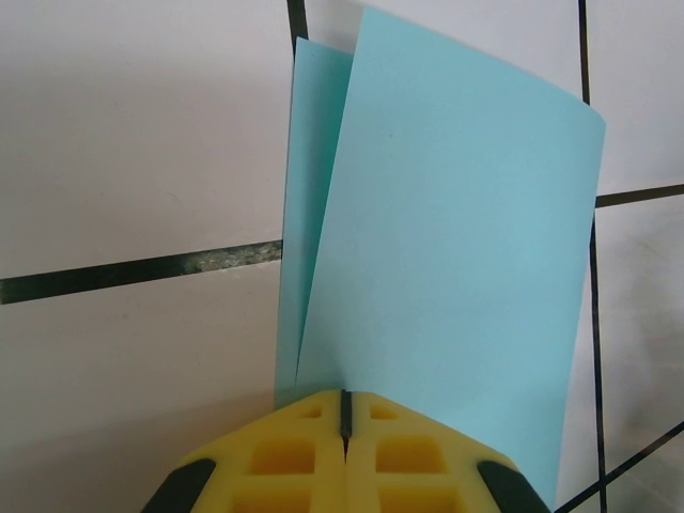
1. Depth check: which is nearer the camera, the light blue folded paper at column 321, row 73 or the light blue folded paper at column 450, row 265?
light blue folded paper at column 321, row 73
